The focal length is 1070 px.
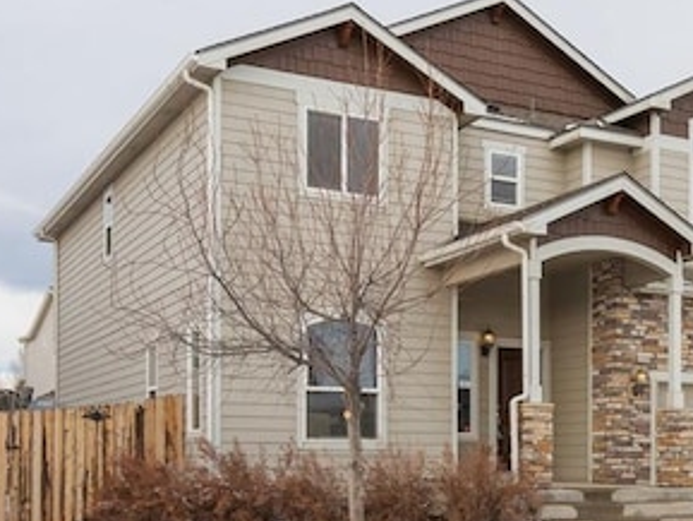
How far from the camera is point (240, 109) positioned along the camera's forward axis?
46.3 ft

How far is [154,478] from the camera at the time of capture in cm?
1154

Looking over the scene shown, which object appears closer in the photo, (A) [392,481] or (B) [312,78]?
(A) [392,481]

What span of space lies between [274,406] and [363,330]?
4776 millimetres

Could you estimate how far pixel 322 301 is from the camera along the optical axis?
33.2 ft

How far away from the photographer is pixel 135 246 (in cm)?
1730

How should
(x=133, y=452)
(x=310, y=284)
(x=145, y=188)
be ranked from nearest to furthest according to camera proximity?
(x=310, y=284), (x=133, y=452), (x=145, y=188)

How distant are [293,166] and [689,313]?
274 inches

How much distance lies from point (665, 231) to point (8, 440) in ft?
28.8

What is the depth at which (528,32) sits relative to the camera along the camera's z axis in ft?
61.0

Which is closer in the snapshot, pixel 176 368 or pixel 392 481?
pixel 392 481

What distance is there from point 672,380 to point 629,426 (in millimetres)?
1039

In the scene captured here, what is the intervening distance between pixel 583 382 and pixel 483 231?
132 inches

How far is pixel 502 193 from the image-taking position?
16285 mm

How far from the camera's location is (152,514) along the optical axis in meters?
11.5

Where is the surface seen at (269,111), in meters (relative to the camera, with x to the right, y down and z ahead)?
(-0.96, -1.91, 14.29)

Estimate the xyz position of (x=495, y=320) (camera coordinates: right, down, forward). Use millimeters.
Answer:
(2256, 906, 16131)

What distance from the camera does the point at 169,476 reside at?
11538 mm

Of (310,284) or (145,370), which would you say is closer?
(310,284)

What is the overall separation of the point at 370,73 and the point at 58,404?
1248 cm

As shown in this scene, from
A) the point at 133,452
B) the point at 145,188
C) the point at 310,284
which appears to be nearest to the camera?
the point at 310,284

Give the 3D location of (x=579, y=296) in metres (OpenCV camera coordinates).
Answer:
(3.59, 0.55, 16.27)

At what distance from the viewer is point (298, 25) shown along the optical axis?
14.3m
